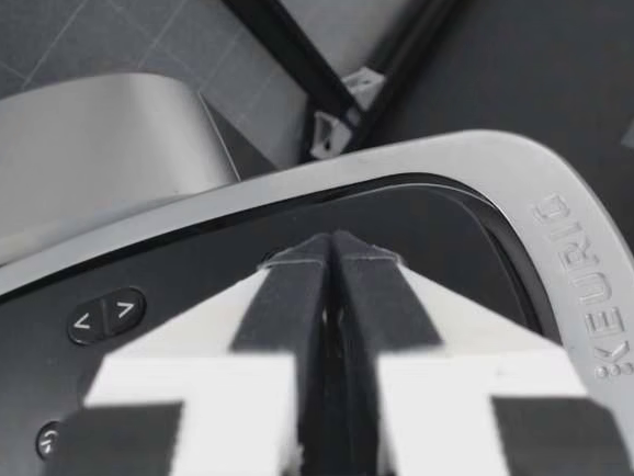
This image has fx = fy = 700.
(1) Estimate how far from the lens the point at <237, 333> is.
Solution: 7.6 cm
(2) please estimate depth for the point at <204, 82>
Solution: 38.9 cm
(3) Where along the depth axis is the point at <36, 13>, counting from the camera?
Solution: 29.8 cm
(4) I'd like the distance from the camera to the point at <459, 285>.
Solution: 15.3 cm
